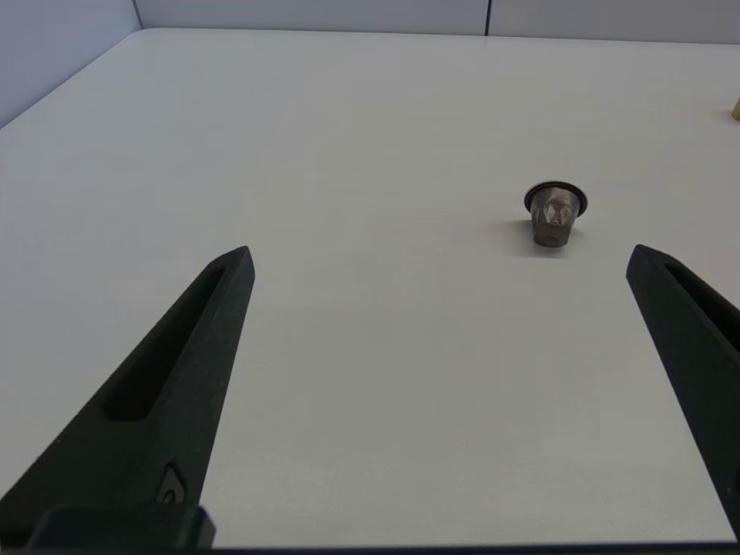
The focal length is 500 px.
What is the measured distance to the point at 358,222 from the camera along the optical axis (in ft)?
1.002

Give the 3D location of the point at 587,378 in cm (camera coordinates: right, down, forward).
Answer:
(9.6, 4.5, 21.1)

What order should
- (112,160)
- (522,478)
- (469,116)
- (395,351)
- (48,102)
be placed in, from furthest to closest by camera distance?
1. (48,102)
2. (469,116)
3. (112,160)
4. (395,351)
5. (522,478)

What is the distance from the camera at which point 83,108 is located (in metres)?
0.442

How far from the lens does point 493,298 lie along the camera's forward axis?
25.2 centimetres

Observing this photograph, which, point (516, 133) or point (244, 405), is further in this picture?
point (516, 133)

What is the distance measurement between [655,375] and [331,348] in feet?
0.482

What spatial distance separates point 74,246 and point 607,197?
32.9cm

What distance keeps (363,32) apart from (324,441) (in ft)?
1.737

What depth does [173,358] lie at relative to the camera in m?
0.091

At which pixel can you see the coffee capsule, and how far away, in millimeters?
[556,213], 266 millimeters

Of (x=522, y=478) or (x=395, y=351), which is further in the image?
(x=395, y=351)

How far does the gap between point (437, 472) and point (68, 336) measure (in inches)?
7.18

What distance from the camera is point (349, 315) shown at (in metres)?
0.246

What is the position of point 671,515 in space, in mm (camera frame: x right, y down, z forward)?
(107, 84, 166)

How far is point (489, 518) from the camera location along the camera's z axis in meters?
0.170

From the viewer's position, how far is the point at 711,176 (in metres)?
0.335

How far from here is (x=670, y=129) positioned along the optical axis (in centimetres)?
39.0
